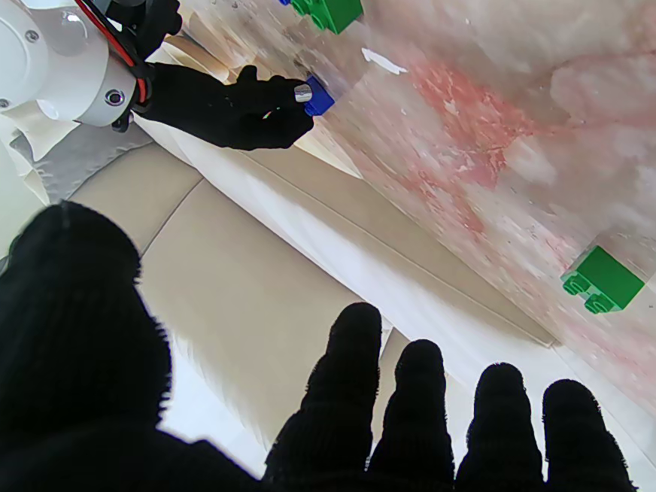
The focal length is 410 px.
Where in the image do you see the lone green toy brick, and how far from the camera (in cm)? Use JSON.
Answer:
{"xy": [605, 280], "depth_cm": 20.1}

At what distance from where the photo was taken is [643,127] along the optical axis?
12.2cm

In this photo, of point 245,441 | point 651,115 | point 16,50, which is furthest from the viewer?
point 245,441

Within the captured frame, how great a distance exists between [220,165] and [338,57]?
41.7cm

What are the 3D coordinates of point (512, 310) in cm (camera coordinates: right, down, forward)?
(23.0, 8.0, 48.3)

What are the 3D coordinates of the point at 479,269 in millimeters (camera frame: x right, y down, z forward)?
(185, 29, 479)

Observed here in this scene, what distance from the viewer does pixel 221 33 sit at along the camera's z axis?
1.681 ft

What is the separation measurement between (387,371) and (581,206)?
0.370 metres

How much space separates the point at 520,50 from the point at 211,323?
0.536 meters

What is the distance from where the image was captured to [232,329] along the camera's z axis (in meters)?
0.583

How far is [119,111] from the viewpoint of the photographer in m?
0.331

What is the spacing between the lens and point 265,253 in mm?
617

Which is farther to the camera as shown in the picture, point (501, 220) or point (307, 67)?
point (307, 67)

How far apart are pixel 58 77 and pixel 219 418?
1.380ft

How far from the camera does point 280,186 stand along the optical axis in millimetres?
634

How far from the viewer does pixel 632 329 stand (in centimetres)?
25.7

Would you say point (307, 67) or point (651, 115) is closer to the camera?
point (651, 115)

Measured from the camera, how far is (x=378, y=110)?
0.313 metres
